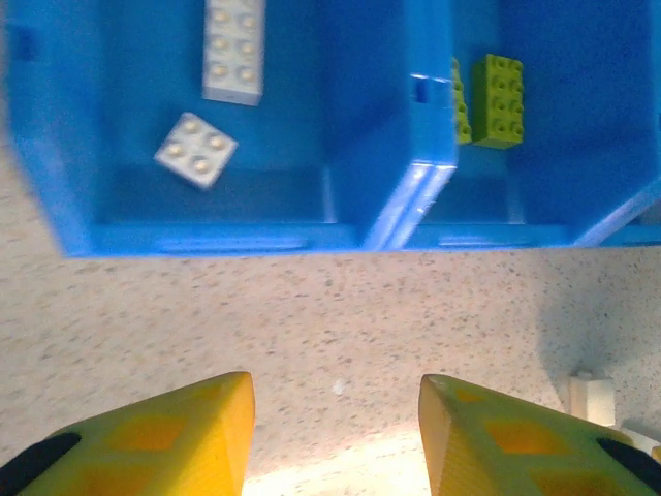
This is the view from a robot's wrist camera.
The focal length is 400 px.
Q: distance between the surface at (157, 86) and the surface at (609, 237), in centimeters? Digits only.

31.6

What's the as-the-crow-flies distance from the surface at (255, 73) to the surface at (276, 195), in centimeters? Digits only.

7.3

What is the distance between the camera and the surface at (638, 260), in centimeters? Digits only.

36.9

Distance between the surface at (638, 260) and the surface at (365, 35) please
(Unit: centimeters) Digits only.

33.7

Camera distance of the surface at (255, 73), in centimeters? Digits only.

23.7

